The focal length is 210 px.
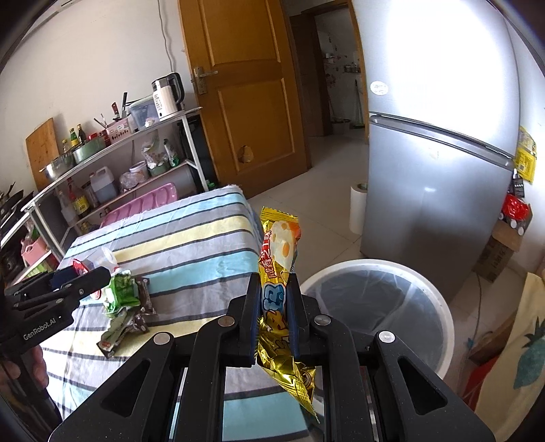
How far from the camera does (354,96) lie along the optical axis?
2.89 meters

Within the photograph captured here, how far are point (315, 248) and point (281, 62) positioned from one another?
1.31 m

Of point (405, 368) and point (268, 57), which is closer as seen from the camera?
point (405, 368)

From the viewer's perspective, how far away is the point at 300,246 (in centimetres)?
105.0

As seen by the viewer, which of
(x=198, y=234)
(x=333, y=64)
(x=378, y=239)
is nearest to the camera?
(x=198, y=234)

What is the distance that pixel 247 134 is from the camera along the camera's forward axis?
1300mm

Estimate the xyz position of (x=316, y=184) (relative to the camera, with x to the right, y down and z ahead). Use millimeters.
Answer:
(344, -338, 1551)

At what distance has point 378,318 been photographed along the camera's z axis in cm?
34.3

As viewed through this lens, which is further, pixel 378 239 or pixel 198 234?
pixel 378 239

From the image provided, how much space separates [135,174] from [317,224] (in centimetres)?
116.5

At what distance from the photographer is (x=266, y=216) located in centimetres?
13.9

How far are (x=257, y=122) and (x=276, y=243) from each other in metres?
1.39

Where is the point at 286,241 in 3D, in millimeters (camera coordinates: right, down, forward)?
(9, 7, 122)

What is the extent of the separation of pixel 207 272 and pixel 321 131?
115.21 inches

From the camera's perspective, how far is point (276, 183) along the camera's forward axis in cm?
160.8

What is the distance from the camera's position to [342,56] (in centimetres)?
243.6

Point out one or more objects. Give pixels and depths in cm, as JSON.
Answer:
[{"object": "green snack bag", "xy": [122, 292], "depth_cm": 23.9}, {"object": "gold snack wrapper", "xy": [277, 268], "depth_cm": 11.2}, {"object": "white trash bin", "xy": [439, 312], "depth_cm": 20.4}, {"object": "silver refrigerator", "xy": [439, 163], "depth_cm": 40.9}]

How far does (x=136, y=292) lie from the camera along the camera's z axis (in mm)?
259
